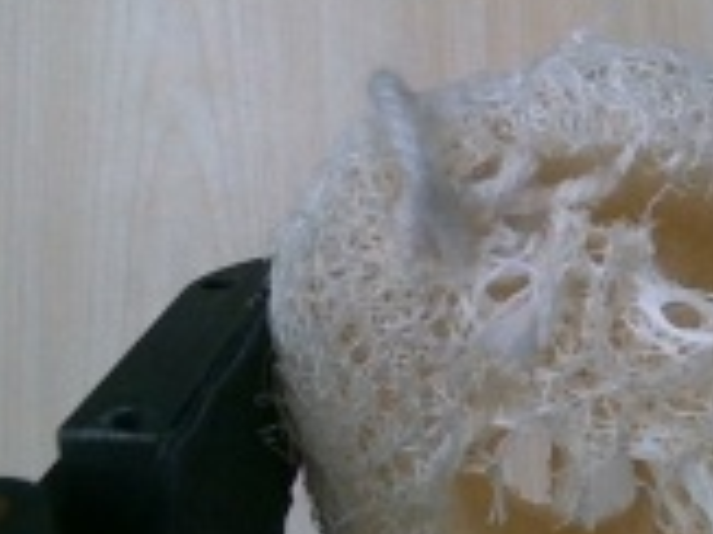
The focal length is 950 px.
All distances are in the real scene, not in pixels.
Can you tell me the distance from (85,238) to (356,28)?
0.279 ft

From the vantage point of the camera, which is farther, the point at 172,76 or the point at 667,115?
the point at 172,76

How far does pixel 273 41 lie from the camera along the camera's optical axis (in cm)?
24.3

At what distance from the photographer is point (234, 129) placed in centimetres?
24.3

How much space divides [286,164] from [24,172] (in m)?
0.07

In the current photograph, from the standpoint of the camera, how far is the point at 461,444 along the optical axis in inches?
3.04

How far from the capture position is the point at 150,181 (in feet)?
0.81

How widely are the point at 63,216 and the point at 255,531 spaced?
178 millimetres

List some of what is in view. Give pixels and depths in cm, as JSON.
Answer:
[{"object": "loofah", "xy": [592, 391], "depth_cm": 7.6}]

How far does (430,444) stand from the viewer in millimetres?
78

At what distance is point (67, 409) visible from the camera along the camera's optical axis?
0.798 feet

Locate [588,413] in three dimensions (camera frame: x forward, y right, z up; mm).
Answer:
(76, 19, -12)

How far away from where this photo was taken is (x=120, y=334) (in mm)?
243

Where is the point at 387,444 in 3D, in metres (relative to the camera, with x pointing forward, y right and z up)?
(0.079, 0.003, -0.015)

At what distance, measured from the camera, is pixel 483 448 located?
0.08m

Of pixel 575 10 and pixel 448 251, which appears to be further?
pixel 575 10
